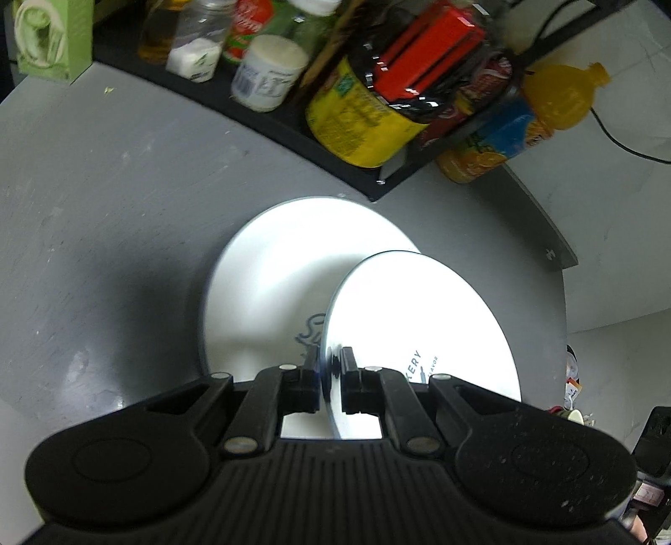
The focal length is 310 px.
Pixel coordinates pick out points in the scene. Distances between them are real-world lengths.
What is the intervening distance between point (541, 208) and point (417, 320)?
0.487 metres

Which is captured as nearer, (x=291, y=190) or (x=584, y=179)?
(x=291, y=190)

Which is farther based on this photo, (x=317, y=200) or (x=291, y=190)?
(x=291, y=190)

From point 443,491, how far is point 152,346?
196 millimetres

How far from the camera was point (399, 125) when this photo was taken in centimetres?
22.8

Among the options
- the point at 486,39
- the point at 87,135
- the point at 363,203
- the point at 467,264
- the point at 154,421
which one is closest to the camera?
the point at 154,421

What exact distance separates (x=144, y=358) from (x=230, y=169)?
164mm

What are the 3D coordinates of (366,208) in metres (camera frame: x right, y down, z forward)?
(0.027, -0.056, 0.252)

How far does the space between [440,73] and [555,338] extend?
0.558 m

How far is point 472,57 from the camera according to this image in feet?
0.577

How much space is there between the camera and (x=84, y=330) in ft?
0.510

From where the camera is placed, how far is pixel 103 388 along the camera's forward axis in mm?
154

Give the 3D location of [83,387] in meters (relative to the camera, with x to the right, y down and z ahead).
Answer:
(-0.165, 0.073, 0.145)

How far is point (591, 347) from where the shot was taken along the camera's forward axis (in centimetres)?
87.1

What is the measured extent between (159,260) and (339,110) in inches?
7.22

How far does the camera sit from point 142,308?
182 mm

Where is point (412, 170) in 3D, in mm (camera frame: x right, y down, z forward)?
(71, -96, 265)

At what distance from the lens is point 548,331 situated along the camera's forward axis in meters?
0.492

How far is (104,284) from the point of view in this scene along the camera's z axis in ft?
0.560

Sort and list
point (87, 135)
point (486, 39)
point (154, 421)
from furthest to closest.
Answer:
1. point (87, 135)
2. point (486, 39)
3. point (154, 421)

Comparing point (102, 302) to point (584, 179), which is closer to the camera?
point (102, 302)

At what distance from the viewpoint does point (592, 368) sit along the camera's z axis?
32.73 inches

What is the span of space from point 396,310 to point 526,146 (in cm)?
30.1
